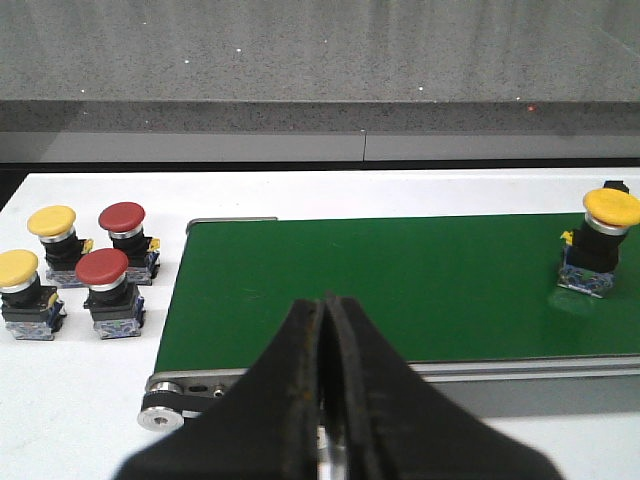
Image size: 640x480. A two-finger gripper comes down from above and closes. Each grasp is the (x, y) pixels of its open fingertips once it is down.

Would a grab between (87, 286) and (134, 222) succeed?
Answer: No

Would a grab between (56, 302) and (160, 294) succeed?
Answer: Yes

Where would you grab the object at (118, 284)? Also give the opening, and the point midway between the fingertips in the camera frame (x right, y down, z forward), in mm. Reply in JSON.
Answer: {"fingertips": [[72, 305], [148, 275]], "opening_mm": 60, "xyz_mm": [-169, 59, 400]}

